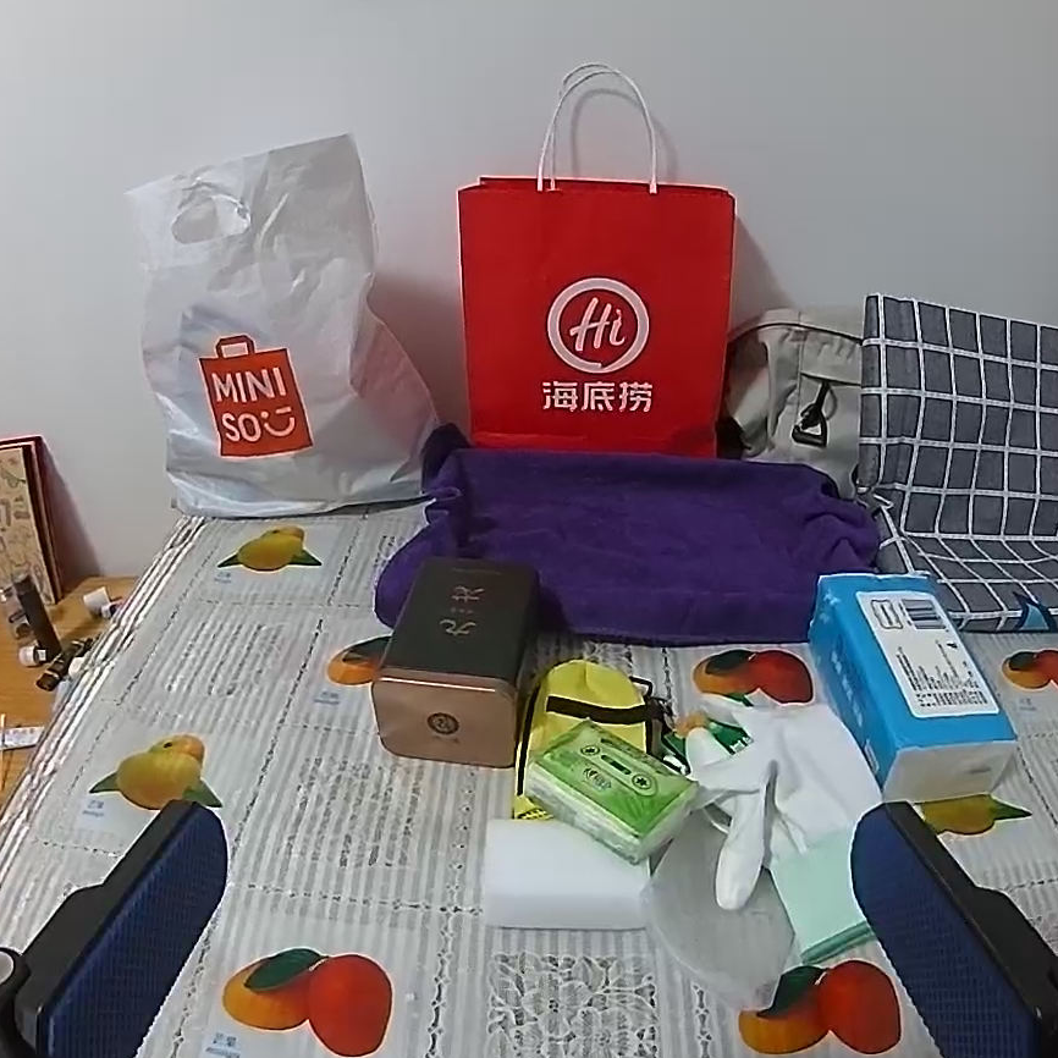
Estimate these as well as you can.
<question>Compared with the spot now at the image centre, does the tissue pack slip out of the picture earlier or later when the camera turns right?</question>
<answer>Later</answer>
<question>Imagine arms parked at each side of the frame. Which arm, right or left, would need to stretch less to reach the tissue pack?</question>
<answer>Right</answer>
